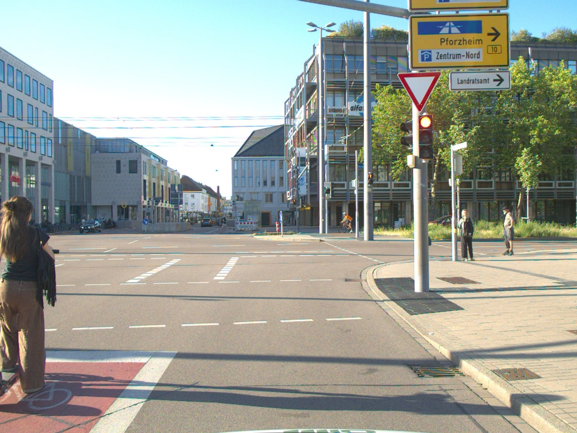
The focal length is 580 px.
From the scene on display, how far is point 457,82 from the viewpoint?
1103 cm

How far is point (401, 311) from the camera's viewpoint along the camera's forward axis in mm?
9108

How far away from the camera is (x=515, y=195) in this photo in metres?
68.0

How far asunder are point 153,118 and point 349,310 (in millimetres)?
26726

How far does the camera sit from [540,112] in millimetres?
60116

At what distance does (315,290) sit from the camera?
1151 centimetres

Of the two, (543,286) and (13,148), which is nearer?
(543,286)

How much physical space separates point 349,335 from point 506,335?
193 cm

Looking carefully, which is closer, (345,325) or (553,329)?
(553,329)

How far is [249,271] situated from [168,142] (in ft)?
74.8

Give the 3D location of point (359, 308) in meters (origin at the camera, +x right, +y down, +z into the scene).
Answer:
(1.15, 1.42, 9.42)

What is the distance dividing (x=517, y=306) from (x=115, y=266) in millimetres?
11895

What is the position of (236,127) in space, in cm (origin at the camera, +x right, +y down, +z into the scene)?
(-328, -542, 3709)

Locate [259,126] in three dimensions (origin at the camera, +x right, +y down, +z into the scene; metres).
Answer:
(-1.87, -5.46, 37.21)

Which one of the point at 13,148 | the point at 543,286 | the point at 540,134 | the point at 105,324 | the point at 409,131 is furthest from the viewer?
the point at 13,148

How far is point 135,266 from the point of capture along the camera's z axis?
17.2 meters

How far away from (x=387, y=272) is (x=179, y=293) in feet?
19.2

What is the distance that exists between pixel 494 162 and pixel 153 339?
66.2 meters

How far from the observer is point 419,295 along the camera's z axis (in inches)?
426

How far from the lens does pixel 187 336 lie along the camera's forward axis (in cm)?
730

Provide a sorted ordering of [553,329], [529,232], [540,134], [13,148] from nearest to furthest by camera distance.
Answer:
[553,329] → [529,232] → [540,134] → [13,148]

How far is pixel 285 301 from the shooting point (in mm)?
10097

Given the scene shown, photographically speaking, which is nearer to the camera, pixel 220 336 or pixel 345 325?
pixel 220 336
